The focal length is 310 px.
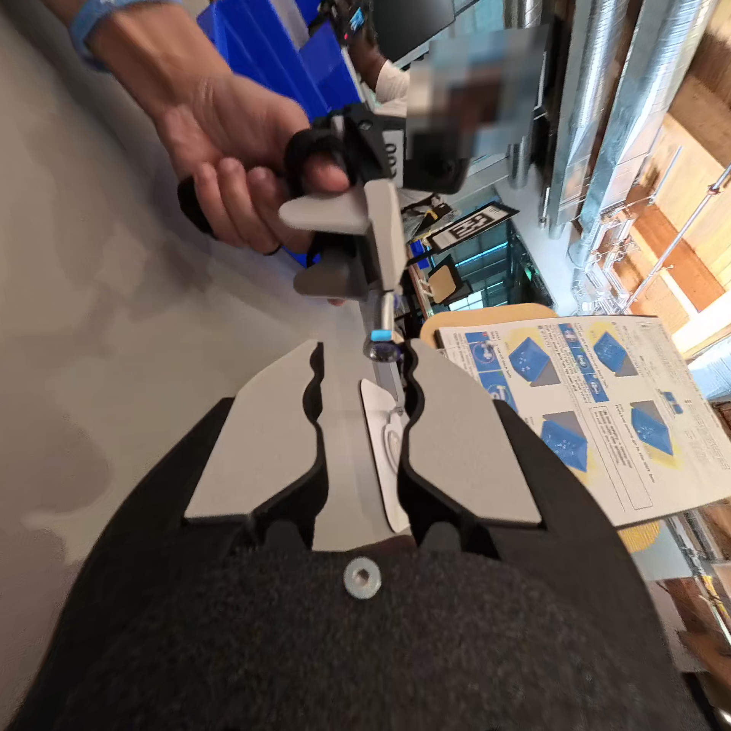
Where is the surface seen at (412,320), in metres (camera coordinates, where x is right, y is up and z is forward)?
(0.442, 0.424, 2.861)

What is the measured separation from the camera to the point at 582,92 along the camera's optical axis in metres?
3.08

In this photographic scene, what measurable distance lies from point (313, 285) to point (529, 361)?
0.36m

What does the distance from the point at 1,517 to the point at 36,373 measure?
5.6 cm

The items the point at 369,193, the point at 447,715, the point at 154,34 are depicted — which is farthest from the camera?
the point at 154,34

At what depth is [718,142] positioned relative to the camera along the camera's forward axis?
8.213 feet

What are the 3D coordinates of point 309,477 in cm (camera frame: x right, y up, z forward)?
(-1.3, -2.5, 6.9)

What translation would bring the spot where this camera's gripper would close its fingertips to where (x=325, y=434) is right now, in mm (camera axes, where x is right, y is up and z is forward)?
(-43, -85, 191)

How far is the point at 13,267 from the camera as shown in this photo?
0.14m

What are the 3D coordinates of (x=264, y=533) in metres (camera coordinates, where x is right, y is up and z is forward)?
(-0.021, -0.035, 0.064)

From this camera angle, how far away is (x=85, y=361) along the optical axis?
149 mm

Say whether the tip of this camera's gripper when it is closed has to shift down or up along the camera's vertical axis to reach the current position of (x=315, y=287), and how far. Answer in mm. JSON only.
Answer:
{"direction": "up", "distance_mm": 39}

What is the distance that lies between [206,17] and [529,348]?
21.10 inches

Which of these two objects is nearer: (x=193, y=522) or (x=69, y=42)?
(x=193, y=522)

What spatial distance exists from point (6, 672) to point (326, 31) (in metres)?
1.13

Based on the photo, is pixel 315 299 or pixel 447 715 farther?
pixel 315 299

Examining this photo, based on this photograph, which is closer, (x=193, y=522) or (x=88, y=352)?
(x=193, y=522)

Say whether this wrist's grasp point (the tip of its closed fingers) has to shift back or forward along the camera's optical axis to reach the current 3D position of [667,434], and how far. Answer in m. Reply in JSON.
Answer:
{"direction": "forward", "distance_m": 0.282}

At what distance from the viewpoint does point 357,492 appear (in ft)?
1.18

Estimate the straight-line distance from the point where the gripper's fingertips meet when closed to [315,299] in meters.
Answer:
0.31

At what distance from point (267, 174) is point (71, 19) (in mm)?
138

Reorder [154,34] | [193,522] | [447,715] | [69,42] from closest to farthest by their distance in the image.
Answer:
1. [447,715]
2. [193,522]
3. [154,34]
4. [69,42]

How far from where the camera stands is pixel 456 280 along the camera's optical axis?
2.78 m

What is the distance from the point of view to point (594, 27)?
2617 millimetres

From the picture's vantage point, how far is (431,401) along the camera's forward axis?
0.302 feet

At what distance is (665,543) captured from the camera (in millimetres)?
4150
